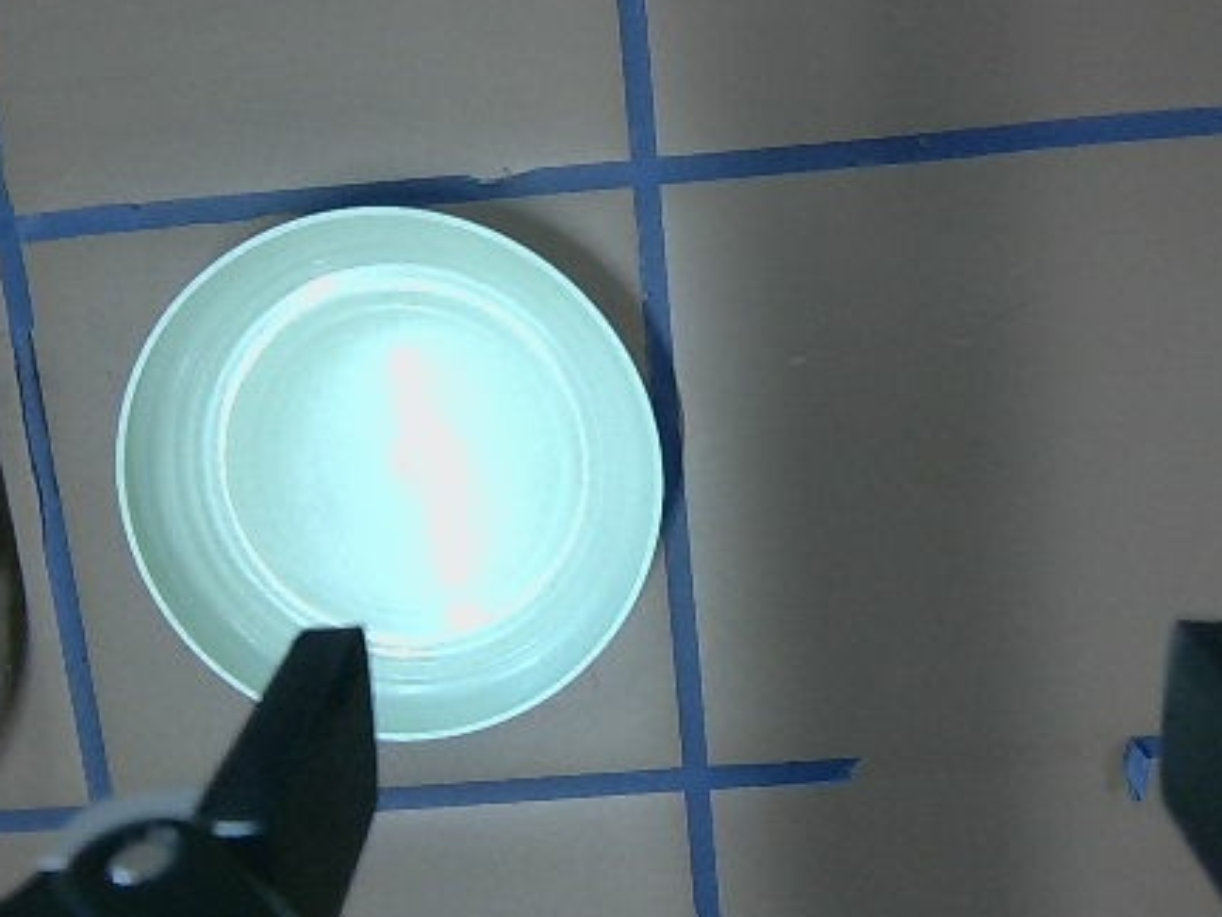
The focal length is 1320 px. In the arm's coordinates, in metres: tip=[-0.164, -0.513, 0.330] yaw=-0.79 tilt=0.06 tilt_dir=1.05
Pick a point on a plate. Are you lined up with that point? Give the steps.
Plate: at (386, 425)
Spot straight below the gripper: (737, 317)
Error right in the image ≈ -0.129 m
Error up in the image ≈ -0.037 m
Image right, in the arm's axes = (cos(yaw), sin(yaw)) = (cos(-0.79), sin(-0.79)) = (0.704, -0.710)
Image up, in the arm's axes = (-sin(yaw), cos(yaw)) = (0.710, 0.704)
Move = error right * image right + error up * image up = -0.129 * (0.704, -0.710) + (-0.037) * (0.710, 0.704) = (-0.117, 0.066) m
Target = tip + move = (-0.164, -0.513) + (-0.117, 0.066) = (-0.281, -0.447) m
Distance to move = sqrt((-0.117)^2 + 0.066^2) = 0.134 m
Lined up (within 0.02 m)? 0.134 >= 0.02, so no
